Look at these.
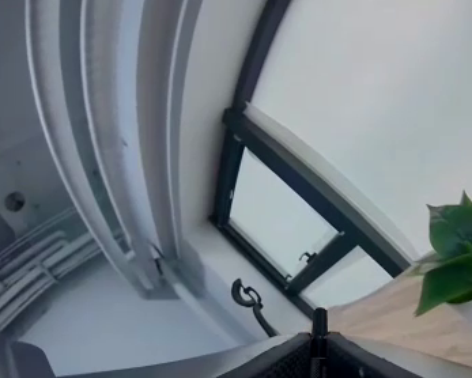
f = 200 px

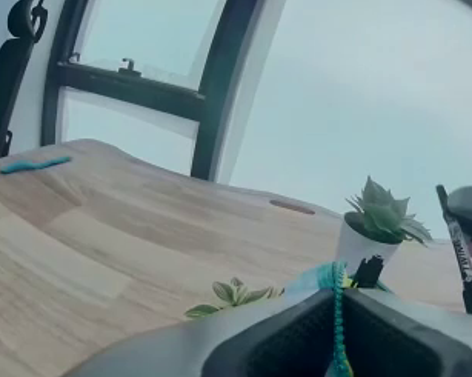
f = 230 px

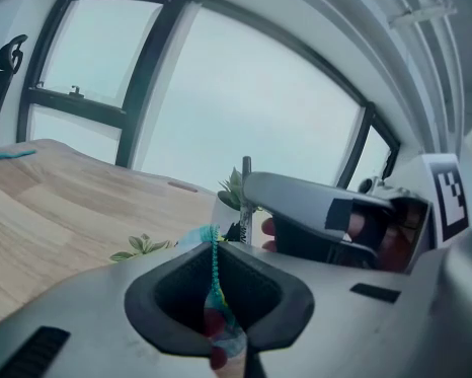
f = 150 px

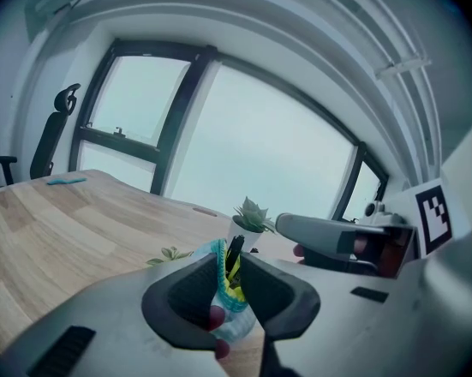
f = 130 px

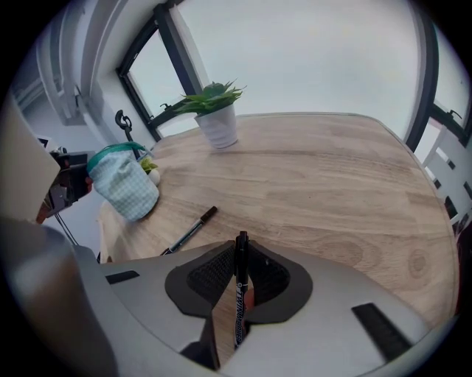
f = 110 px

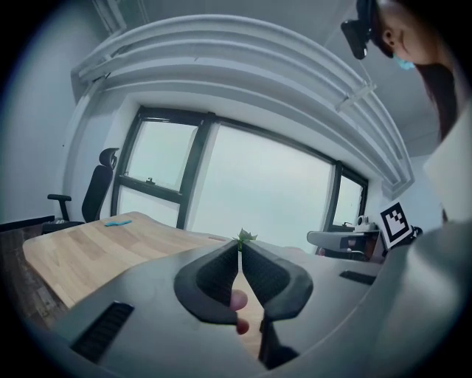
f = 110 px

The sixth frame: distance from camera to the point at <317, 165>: 121cm
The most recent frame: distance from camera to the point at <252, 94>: 78cm
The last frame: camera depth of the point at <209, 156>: 108cm
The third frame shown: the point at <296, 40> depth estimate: 72cm
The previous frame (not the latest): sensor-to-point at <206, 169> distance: 25cm
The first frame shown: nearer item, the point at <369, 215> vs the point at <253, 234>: the point at <369, 215>
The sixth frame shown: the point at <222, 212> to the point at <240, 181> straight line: 36cm
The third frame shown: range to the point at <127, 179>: 44cm
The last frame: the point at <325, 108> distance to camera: 75cm
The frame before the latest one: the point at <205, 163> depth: 27cm
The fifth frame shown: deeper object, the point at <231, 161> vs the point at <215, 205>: the point at <231, 161>
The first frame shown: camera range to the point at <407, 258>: 64cm
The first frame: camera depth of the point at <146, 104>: 108cm
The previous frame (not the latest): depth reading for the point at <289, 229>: 12cm
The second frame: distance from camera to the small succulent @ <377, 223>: 30cm
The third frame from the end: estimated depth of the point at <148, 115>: 76cm
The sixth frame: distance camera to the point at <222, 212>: 109cm
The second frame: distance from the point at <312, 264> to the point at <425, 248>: 37cm
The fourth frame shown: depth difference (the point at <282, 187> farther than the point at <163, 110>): 29cm
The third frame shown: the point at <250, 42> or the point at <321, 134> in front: the point at <250, 42>
